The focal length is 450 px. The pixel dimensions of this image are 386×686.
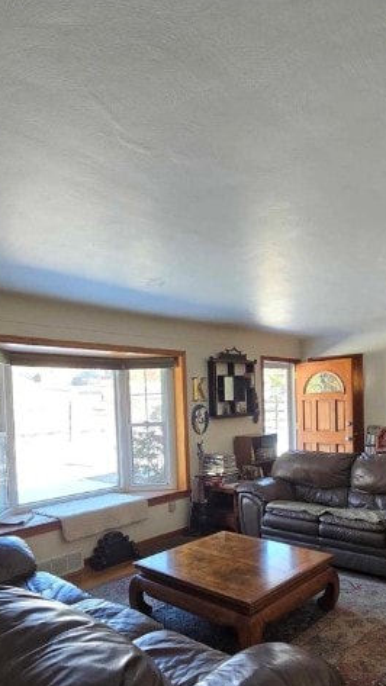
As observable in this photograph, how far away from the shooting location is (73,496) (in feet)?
13.4

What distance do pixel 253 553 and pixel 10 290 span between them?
98.2 inches

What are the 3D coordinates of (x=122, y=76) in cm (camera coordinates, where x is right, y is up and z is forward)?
(-18, 66, 129)

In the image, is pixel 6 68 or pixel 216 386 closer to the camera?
pixel 6 68

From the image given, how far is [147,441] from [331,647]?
2834 mm

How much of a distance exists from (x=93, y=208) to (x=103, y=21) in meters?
1.00

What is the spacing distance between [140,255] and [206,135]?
1182 mm

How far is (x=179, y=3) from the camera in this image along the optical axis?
1.08m

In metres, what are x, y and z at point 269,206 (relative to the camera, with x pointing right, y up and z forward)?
(0.34, 0.58, 2.16)

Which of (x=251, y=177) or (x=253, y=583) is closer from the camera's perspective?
(x=251, y=177)

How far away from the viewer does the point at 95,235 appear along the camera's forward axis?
239cm

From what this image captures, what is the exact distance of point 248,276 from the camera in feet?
10.7

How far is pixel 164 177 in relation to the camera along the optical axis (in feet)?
6.08

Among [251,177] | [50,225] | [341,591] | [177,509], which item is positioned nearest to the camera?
[251,177]

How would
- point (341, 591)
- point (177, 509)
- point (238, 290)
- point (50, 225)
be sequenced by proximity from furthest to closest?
point (177, 509) → point (238, 290) → point (341, 591) → point (50, 225)

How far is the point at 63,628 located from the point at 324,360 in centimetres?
561

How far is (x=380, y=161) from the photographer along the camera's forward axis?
1.83 meters

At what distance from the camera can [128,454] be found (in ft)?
15.1

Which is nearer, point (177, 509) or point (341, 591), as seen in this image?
point (341, 591)

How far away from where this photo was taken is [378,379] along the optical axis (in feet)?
18.9

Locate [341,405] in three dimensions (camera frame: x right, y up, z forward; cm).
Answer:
(189, -83, 575)

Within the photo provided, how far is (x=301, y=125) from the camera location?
157cm

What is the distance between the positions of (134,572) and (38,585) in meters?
1.37
